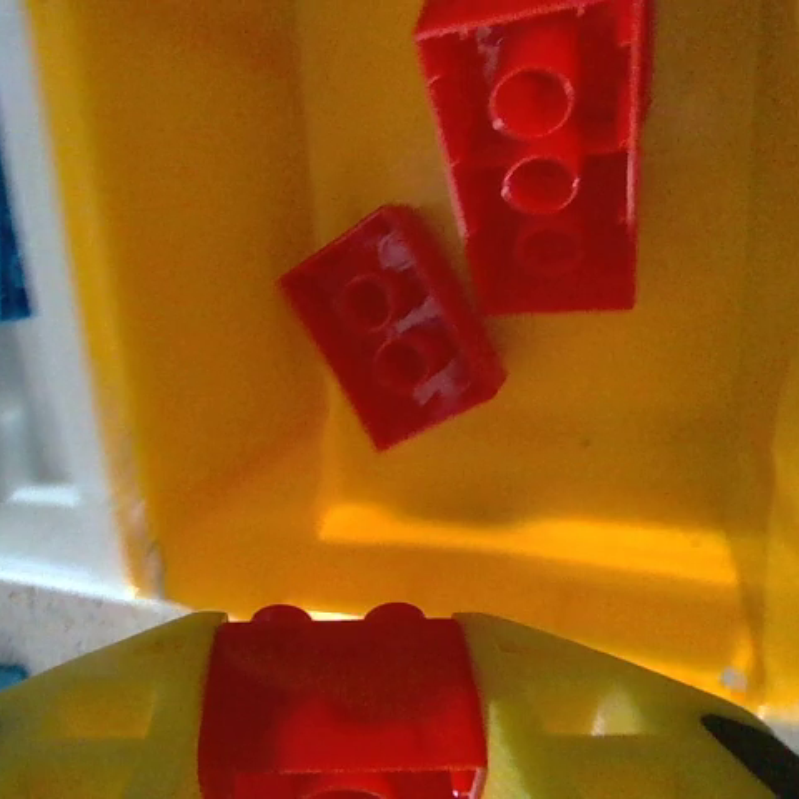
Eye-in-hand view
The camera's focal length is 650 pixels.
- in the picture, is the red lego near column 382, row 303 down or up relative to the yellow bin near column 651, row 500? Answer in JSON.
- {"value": "up"}
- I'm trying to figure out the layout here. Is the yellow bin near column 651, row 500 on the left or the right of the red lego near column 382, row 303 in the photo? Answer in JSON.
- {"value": "right"}
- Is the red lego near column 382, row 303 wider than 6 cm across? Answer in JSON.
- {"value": false}
